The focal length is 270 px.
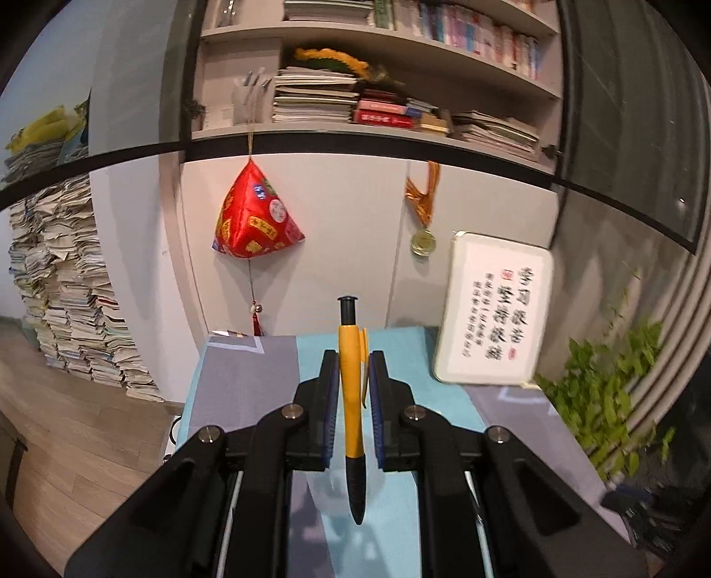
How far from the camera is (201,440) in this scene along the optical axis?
6.0cm

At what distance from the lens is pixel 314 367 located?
426 mm

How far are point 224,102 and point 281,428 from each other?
0.707m

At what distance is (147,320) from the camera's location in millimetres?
574

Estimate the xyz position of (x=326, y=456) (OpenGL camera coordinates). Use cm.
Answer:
(-0.8, -4.6, -6.5)

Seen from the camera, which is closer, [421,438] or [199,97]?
[421,438]

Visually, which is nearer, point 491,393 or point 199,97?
point 491,393

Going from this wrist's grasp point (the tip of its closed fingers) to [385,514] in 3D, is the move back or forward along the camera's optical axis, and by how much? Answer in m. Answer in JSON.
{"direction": "forward", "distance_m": 0.097}

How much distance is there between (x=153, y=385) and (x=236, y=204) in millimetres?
837

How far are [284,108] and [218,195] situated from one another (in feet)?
0.821

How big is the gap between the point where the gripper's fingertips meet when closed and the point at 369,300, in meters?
0.599

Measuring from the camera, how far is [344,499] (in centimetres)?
24.2

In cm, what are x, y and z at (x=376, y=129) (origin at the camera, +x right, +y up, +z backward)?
(4.2, 35.3, -52.4)

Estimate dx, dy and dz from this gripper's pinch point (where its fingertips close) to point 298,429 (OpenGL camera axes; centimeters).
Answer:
(-1.7, -0.7, 5.8)

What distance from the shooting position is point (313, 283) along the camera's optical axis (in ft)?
2.218

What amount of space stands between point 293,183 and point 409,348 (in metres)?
0.410

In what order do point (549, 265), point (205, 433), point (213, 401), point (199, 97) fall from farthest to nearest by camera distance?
point (199, 97) → point (549, 265) → point (213, 401) → point (205, 433)

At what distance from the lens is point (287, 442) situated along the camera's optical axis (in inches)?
2.65

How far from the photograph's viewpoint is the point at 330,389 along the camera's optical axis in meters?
0.092

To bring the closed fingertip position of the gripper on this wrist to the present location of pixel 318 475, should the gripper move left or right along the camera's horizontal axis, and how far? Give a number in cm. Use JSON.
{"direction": "left", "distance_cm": 4.6}

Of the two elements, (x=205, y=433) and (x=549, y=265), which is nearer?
(x=205, y=433)

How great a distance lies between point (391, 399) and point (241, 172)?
1.747 feet

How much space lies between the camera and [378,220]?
0.618 metres

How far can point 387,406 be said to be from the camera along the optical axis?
0.278ft

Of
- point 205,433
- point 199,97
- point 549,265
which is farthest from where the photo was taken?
point 199,97

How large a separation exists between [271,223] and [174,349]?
49.2cm

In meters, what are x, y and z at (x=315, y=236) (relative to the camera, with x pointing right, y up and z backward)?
(-0.096, 0.123, -0.614)
